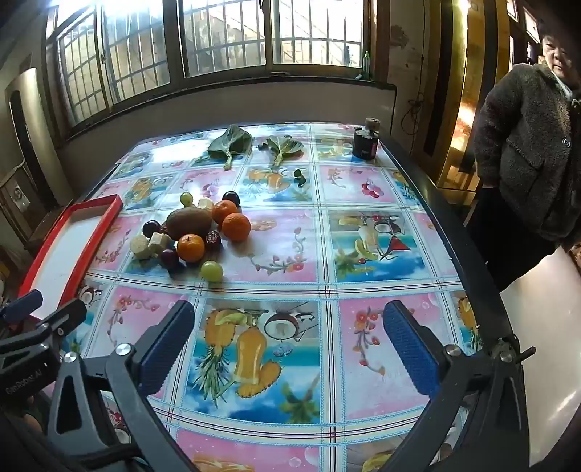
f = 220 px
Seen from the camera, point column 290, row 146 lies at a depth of 52.9 cm.
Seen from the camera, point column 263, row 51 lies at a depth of 102.0 cm.
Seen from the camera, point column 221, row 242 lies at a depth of 29.5 cm.
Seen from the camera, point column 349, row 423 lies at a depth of 13.3 cm.
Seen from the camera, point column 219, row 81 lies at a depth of 112.6 cm.
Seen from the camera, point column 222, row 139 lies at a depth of 54.9 cm.
